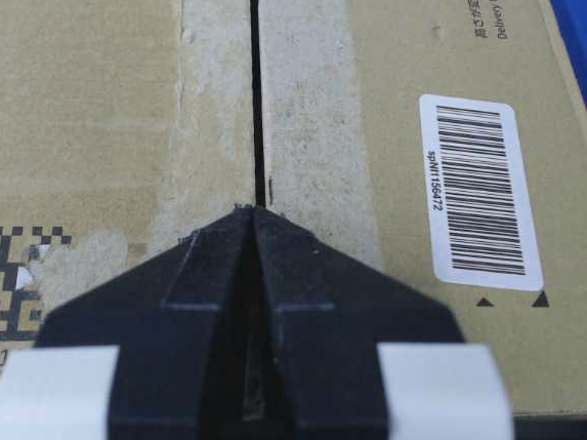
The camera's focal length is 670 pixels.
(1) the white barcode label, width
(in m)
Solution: 0.028
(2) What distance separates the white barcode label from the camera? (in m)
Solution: 0.173
